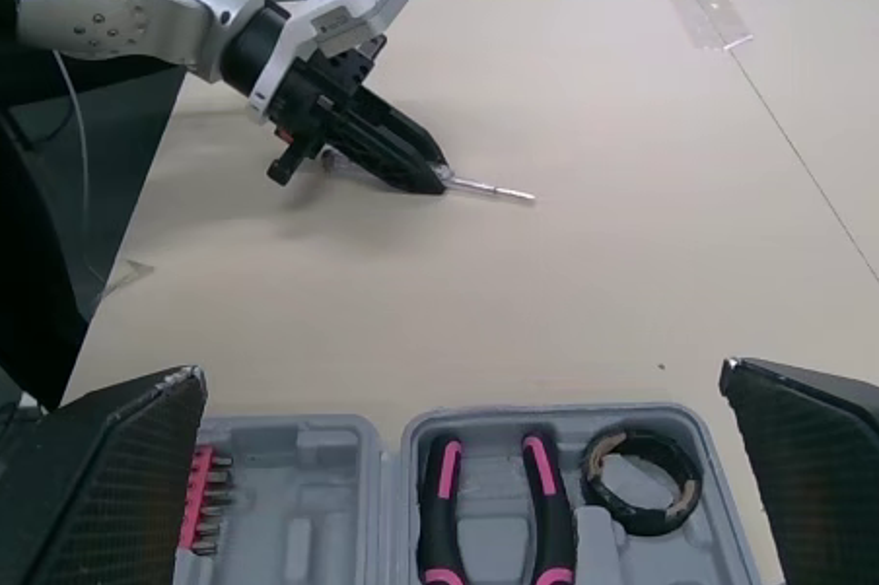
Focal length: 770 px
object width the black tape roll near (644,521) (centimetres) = 4.4
